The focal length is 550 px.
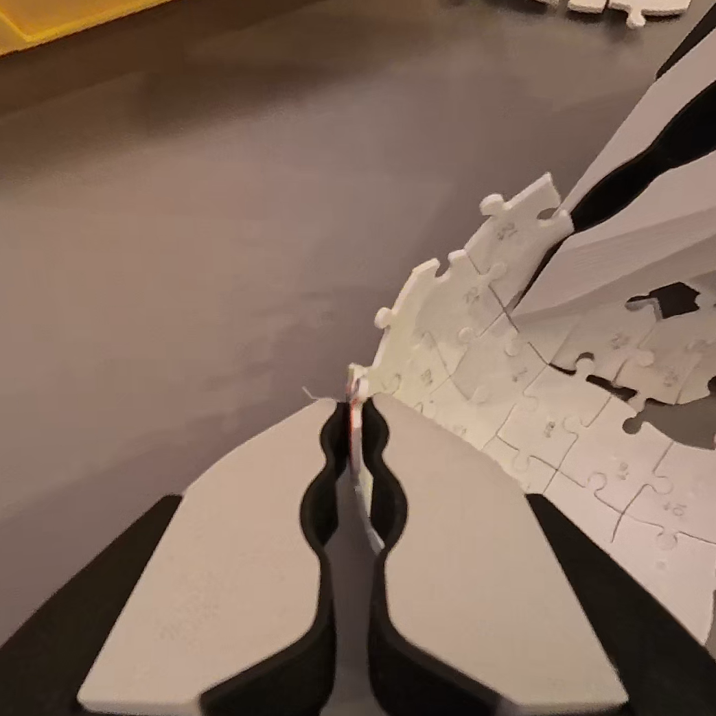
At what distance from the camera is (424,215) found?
19.7cm

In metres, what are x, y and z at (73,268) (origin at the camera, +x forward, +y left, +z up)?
(0.195, 0.097, 0.028)

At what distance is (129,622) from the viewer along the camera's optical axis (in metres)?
0.067

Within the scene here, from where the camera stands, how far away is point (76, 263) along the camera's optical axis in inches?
7.70

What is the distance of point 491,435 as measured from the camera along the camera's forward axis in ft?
0.573

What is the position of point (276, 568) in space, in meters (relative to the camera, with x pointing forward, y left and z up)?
(0.076, 0.012, -0.031)

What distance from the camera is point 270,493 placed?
9.2cm

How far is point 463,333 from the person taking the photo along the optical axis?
165mm

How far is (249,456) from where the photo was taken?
0.102 metres

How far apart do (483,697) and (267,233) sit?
16.6 cm

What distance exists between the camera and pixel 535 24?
0.205 m

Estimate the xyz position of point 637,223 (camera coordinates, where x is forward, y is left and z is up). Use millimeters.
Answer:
(138, -66, 30)

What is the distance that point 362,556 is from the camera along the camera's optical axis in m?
0.182
